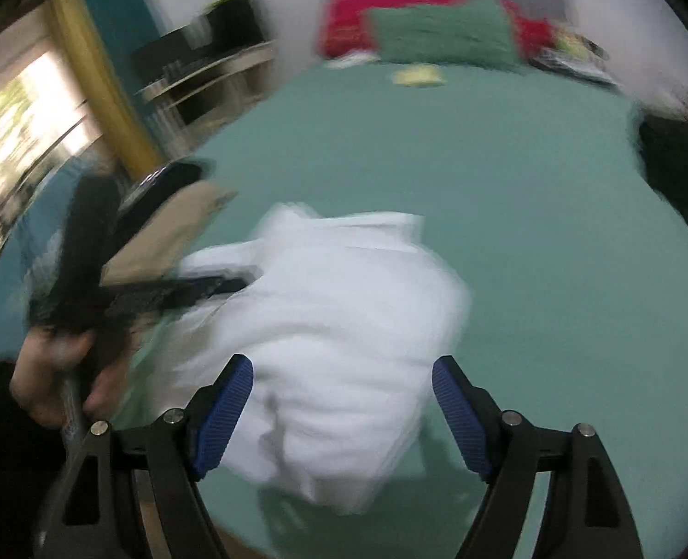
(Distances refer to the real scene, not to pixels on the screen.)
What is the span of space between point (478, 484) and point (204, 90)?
2.150 meters

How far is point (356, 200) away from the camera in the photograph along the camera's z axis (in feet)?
1.169

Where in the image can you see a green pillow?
(442,31)

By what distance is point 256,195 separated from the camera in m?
0.431

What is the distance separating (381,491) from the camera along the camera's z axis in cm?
16.2

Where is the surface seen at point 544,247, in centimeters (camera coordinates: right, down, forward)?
(21.4, -3.6, 24.7)

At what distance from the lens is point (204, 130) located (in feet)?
4.474

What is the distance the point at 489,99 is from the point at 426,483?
2.333 ft

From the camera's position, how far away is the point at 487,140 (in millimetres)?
386

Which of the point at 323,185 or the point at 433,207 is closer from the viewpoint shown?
the point at 433,207

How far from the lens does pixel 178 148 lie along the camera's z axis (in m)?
1.244

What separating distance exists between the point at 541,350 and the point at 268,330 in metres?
0.225

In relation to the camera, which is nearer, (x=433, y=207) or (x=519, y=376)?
(x=519, y=376)

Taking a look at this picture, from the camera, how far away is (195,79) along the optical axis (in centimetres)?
118.7

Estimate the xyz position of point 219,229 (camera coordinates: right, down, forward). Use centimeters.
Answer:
(-19.0, -7.7, 40.1)

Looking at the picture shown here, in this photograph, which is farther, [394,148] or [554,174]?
[394,148]

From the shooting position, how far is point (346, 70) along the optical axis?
0.910 meters

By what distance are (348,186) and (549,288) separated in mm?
284

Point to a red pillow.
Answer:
[345,22]
